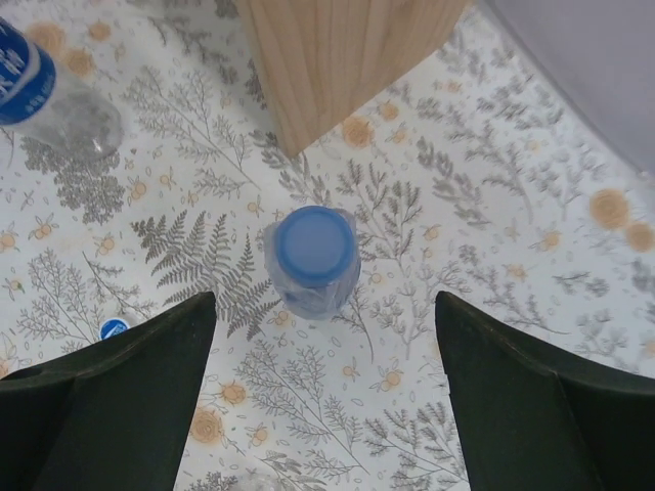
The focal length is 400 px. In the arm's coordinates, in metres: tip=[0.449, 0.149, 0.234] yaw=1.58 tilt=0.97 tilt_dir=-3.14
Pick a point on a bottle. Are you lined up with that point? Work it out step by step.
Bottle: at (48, 106)
Where the gripper would land, going straight down: (323, 295)
Gap right in the picture ≈ -0.201 m
Gap up in the picture ≈ 0.136 m
Picture right, in the arm's axes = (cos(yaw), sin(yaw)) = (cos(1.58), sin(1.58)) = (-0.009, 1.000)
Picture up, in the arm's axes = (-sin(yaw), cos(yaw)) = (-1.000, -0.009)
Move = gap right * picture right + gap up * picture up = -0.201 * (-0.009, 1.000) + 0.136 * (-1.000, -0.009) = (-0.134, -0.202) m
New position = tip + move = (0.449, 0.149) + (-0.134, -0.202) = (0.315, -0.053) m
Distance to move = sqrt((-0.134)^2 + (-0.202)^2) = 0.242 m
Lined up (within 0.02 m)? 0.242 >= 0.02, so no
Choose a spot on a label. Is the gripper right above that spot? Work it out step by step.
Label: at (28, 72)
Where the gripper would land, going straight down: (323, 295)
Gap right in the picture ≈ -0.196 m
Gap up in the picture ≈ 0.146 m
Picture right, in the arm's axes = (cos(yaw), sin(yaw)) = (cos(1.58), sin(1.58)) = (-0.009, 1.000)
Picture up, in the arm's axes = (-sin(yaw), cos(yaw)) = (-1.000, -0.009)
Move = gap right * picture right + gap up * picture up = -0.196 * (-0.009, 1.000) + 0.146 * (-1.000, -0.009) = (-0.144, -0.197) m
New position = tip + move = (0.449, 0.149) + (-0.144, -0.197) = (0.305, -0.048) m
Distance to move = sqrt((-0.144)^2 + (-0.197)^2) = 0.244 m
Lined up (within 0.02 m)? 0.244 >= 0.02, so no
